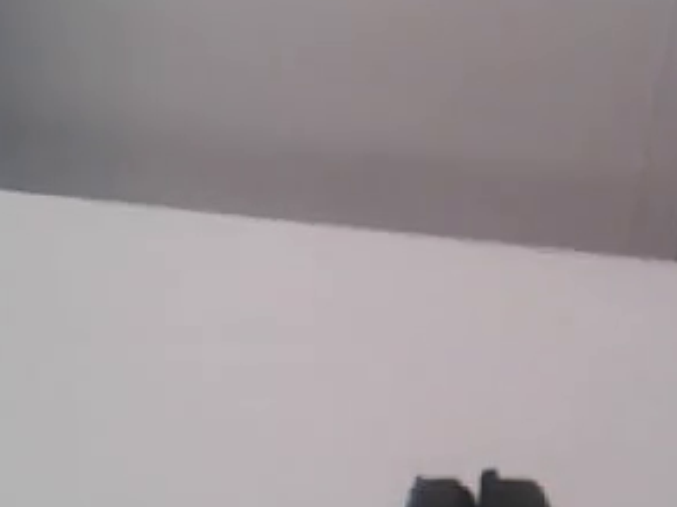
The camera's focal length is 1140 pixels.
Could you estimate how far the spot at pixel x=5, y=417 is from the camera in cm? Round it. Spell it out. Fifty-one centimetres.
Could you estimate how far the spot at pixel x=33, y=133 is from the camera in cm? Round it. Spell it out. One hundred four centimetres.
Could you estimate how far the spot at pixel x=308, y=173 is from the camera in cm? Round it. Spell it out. One hundred two centimetres.
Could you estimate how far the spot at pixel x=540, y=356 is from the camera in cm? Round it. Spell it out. Sixty centimetres.
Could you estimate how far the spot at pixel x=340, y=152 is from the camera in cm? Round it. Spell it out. One hundred one centimetres.
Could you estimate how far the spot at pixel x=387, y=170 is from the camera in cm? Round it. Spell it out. One hundred one centimetres.
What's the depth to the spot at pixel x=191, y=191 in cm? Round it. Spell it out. One hundred four centimetres.
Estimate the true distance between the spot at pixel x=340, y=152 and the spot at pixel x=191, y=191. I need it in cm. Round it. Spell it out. Fourteen centimetres.
